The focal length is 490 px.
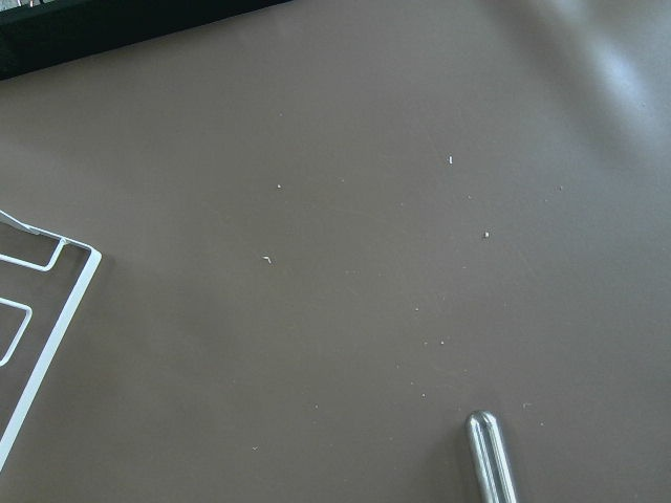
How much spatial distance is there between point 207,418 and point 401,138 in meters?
0.272

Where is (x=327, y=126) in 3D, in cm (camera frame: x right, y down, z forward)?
(-0.7, -11.0, 42.0)

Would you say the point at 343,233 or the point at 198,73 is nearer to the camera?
the point at 343,233

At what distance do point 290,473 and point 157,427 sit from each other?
9.9cm

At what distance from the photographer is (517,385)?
362mm

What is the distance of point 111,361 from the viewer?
356 mm

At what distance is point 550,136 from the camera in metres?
0.426

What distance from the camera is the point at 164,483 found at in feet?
1.093

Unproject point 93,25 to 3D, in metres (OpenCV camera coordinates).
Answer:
(-0.204, -0.193, 0.409)

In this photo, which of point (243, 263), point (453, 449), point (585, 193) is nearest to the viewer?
point (453, 449)

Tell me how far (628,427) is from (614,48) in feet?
1.112

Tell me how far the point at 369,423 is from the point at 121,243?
0.234 m

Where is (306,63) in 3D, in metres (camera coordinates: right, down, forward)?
(-0.026, -0.172, 0.438)

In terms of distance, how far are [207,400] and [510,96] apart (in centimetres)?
36.0

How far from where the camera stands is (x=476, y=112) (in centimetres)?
43.0

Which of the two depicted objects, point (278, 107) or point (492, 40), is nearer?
point (278, 107)

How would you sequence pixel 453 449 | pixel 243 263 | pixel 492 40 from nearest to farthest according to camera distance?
pixel 453 449 → pixel 243 263 → pixel 492 40

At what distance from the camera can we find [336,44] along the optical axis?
1.462ft

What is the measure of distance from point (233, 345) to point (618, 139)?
0.371m

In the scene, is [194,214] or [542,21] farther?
[542,21]

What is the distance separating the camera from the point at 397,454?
13.57 inches

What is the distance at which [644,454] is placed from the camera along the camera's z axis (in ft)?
1.152

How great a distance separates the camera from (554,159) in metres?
0.419
